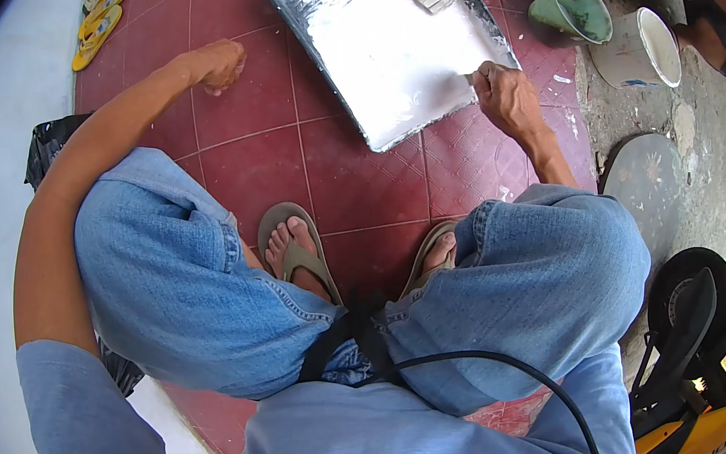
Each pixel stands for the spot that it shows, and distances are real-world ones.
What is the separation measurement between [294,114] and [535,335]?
0.455 metres

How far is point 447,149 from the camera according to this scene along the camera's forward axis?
0.466m

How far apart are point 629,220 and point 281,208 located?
1.519 feet

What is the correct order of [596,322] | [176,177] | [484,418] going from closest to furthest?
1. [596,322]
2. [176,177]
3. [484,418]

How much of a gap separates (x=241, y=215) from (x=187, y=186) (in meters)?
0.301

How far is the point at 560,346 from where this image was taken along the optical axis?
0.138m

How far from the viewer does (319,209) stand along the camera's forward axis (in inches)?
19.48

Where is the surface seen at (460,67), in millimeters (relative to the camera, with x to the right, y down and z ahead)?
(149, -254, 385)

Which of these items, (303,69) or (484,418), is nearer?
(303,69)

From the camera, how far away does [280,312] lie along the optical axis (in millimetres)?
247

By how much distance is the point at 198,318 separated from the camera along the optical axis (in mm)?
174

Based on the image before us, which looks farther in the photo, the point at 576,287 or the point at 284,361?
the point at 284,361

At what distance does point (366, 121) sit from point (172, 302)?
342 millimetres

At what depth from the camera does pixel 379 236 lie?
1.680 feet

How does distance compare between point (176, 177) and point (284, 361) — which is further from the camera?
point (284, 361)

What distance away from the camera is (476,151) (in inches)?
18.22

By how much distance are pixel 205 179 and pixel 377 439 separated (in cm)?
49.5

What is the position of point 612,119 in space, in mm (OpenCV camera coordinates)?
(586, -274, 456)

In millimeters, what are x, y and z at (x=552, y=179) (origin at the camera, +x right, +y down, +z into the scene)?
(210, -57, 269)

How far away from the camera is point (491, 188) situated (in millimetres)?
477

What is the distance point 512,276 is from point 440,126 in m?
0.362

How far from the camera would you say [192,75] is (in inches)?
8.88

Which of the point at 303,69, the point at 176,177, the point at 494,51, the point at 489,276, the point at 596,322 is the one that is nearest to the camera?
the point at 596,322
